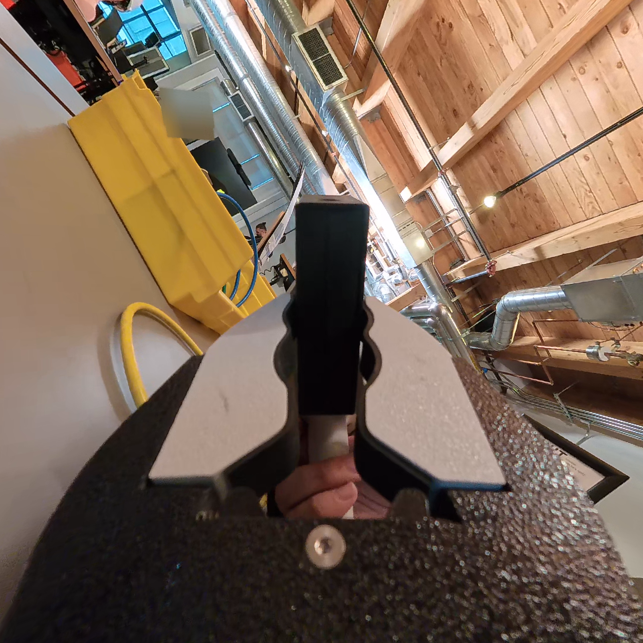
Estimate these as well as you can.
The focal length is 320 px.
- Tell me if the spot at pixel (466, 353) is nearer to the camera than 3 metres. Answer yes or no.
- No.
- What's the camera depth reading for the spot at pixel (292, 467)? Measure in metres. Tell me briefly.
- 0.08 metres.
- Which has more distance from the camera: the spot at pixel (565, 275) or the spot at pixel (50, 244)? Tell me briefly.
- That would be the spot at pixel (565, 275).
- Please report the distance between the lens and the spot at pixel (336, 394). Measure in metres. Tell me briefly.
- The camera is 0.13 metres from the spot at pixel (336, 394).
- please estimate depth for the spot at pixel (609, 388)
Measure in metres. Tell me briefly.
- Depth: 3.29 metres.
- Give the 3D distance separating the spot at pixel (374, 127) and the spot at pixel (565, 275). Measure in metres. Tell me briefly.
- They're about 3.06 metres apart.
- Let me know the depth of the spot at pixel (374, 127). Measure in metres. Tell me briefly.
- Maybe 4.45 metres.
